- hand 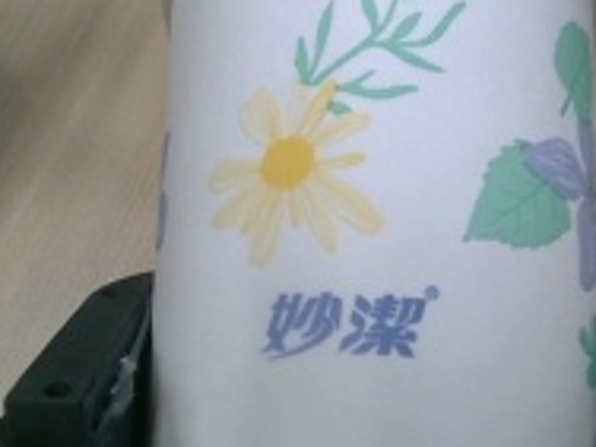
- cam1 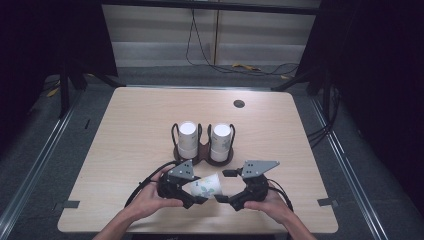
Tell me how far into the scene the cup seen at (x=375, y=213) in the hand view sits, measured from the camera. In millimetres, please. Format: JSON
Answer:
{"answer_mm": 61}
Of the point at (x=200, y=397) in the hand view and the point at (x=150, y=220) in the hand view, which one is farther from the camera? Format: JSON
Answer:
{"answer": "point at (x=150, y=220) in the hand view"}
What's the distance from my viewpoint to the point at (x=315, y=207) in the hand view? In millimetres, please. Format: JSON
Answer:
{"answer_mm": 62}
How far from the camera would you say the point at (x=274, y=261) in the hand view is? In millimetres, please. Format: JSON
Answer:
{"answer_mm": 62}
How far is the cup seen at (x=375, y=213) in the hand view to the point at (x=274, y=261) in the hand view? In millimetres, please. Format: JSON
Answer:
{"answer_mm": 10}
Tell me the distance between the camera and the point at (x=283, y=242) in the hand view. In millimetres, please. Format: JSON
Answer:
{"answer_mm": 62}
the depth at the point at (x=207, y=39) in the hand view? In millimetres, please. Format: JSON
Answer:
{"answer_mm": 76}
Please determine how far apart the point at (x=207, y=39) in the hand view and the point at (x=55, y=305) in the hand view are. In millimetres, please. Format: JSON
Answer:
{"answer_mm": 112}
